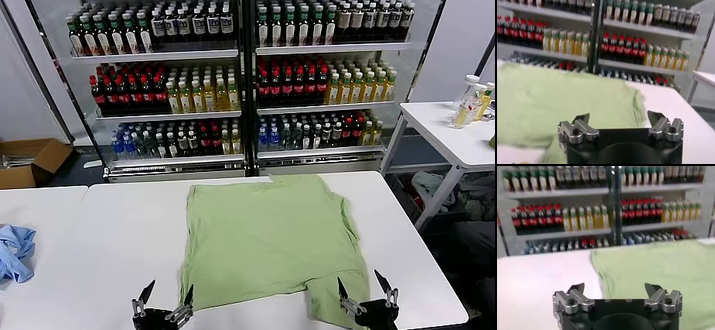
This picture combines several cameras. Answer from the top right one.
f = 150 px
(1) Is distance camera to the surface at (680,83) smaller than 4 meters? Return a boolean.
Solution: True
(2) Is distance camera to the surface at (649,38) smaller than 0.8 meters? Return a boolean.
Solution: False
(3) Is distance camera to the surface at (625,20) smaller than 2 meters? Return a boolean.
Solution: True
